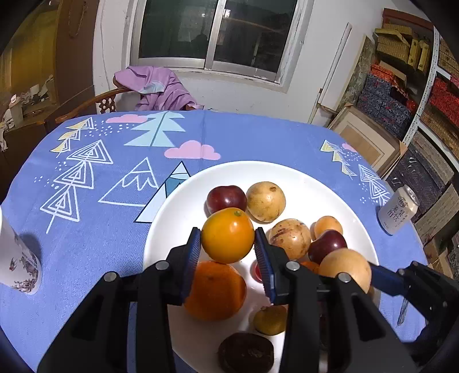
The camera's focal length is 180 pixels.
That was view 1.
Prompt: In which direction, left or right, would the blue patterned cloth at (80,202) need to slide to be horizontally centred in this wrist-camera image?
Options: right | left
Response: right

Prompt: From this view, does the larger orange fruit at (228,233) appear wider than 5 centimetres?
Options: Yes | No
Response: No

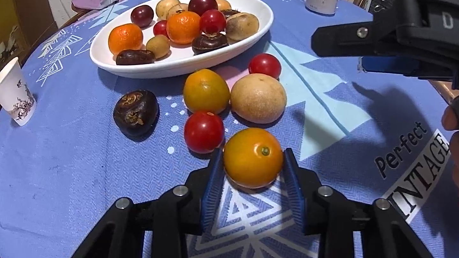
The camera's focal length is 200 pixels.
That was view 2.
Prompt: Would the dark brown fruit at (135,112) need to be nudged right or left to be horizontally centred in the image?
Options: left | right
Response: right

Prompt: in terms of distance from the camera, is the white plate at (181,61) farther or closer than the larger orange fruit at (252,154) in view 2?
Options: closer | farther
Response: farther

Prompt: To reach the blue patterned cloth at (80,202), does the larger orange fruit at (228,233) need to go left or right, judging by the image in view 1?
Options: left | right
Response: left

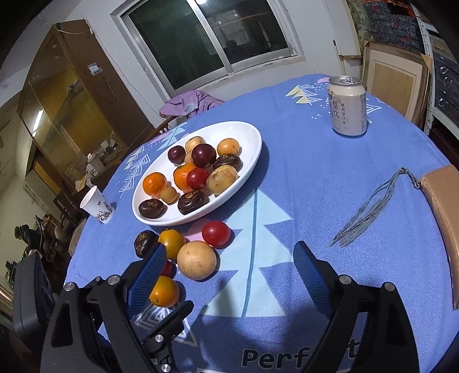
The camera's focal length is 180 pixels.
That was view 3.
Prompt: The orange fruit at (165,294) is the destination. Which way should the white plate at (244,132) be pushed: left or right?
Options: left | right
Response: left

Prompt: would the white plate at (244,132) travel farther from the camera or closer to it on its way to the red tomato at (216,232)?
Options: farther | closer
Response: closer

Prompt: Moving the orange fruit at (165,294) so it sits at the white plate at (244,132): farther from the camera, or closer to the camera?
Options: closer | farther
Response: farther

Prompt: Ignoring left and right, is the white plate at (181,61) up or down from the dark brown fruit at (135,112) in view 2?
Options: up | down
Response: up

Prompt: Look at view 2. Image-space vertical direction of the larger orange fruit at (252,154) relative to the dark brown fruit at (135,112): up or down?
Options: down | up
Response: down

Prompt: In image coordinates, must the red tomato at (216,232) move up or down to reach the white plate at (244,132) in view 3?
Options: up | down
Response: up

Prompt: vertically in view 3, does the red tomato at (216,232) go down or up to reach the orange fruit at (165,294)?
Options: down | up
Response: down

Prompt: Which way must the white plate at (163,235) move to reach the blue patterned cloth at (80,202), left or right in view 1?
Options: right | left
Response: left

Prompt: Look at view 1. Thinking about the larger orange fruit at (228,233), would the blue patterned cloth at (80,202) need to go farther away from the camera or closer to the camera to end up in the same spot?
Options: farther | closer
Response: closer

